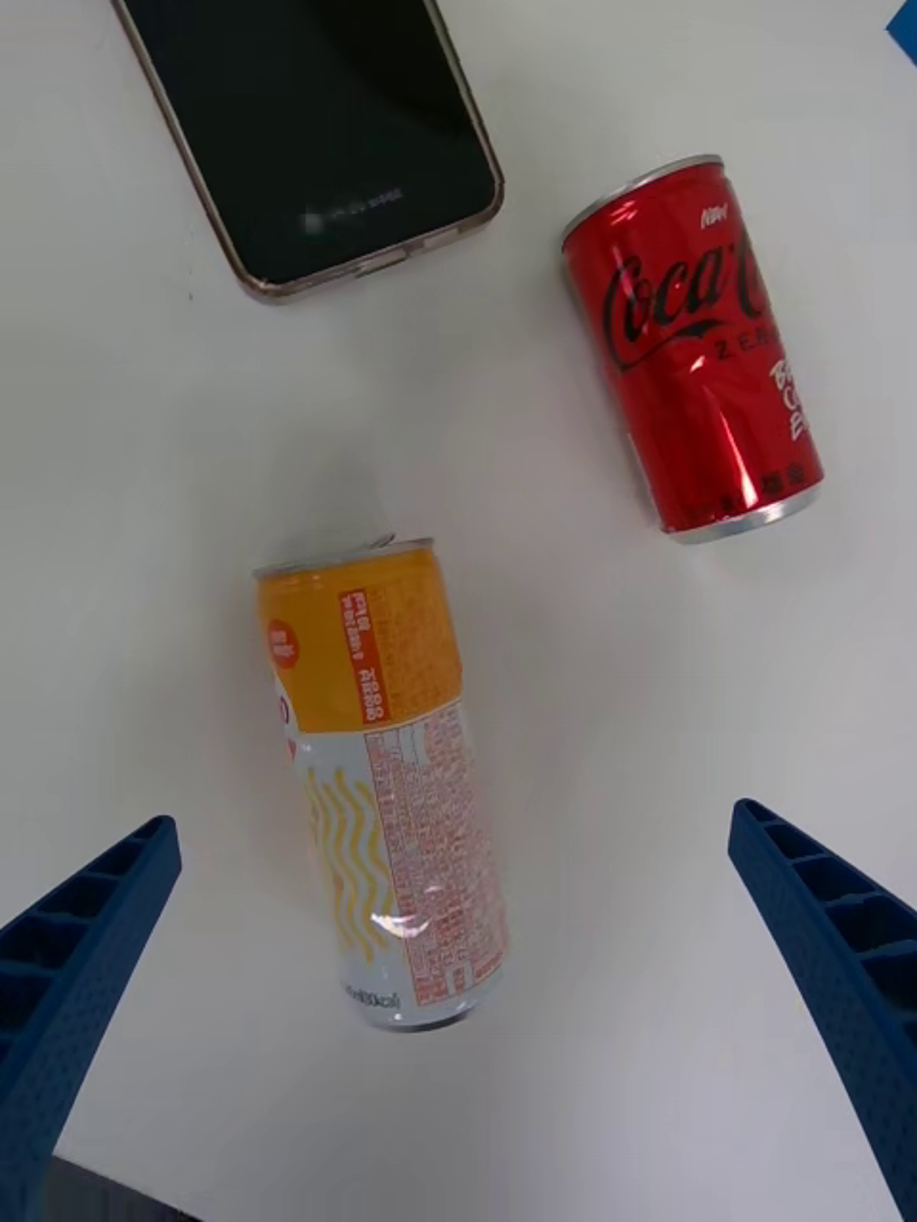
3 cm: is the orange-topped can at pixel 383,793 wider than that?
Yes
